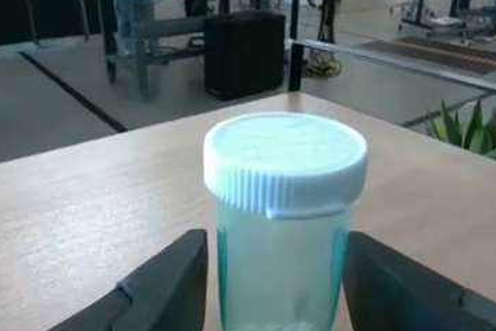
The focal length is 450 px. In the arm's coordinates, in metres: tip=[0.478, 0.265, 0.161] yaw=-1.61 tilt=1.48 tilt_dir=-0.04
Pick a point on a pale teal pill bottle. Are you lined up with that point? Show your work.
Pale teal pill bottle: pixel (286, 157)
Going straight down, the gripper lands at: (279, 320)
Error right in the image ≈ -0.003 m
Error up in the image ≈ -0.027 m, after correcting for the viewing angle (in raw pixels, the point is above the landing spot)
Image right, in the arm's axes = (cos(yaw), sin(yaw)) = (cos(-1.61), sin(-1.61)) = (-0.039, -0.999)
Image up, in the arm's axes = (-sin(yaw), cos(yaw)) = (0.999, -0.039)
Move = error right × image right + error up × image up = -0.003 × (-0.039, -0.999) + (-0.027) × (0.999, -0.039) = (-0.027, 0.004) m
New position = tip + move = (0.478, 0.265) + (-0.027, 0.004) = (0.451, 0.269) m
Distance to move = √((-0.027)² + 0.004²) = 0.027 m
Lined up (within 0.02 m)? 0.027 ≥ 0.02, so no
